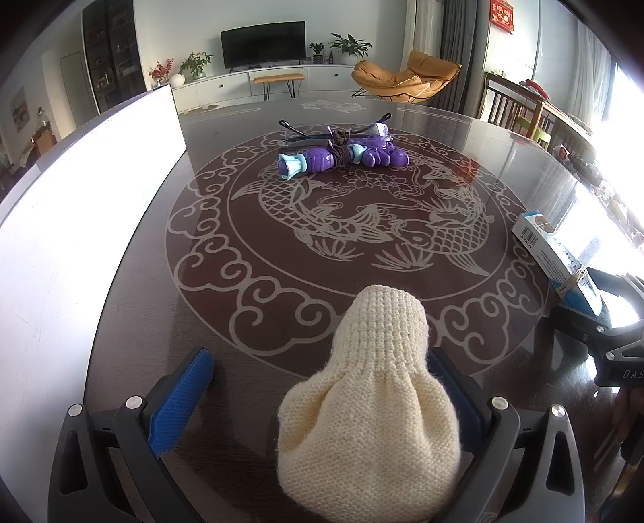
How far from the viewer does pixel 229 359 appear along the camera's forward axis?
11.7 cm

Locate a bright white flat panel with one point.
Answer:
[93,193]

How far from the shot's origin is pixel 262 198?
0.19 m

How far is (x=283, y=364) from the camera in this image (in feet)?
0.38

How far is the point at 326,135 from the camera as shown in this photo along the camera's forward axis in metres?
0.25

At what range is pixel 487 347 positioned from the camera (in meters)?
0.12

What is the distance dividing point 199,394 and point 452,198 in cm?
24.6

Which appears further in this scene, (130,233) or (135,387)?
(130,233)

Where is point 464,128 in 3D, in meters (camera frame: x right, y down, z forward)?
(0.288, -0.292, 0.352)

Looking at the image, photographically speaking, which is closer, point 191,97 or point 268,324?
point 268,324

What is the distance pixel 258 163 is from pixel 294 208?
9.0cm

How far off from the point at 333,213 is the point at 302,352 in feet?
0.35

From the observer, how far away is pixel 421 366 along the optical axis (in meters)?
0.08

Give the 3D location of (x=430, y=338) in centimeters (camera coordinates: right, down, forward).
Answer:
(6.3, 3.2, 12.2)

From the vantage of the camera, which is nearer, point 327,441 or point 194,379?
point 327,441

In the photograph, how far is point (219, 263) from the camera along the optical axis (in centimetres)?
15.3

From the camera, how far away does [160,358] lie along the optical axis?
0.375 ft

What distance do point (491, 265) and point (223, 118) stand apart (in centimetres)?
45.2
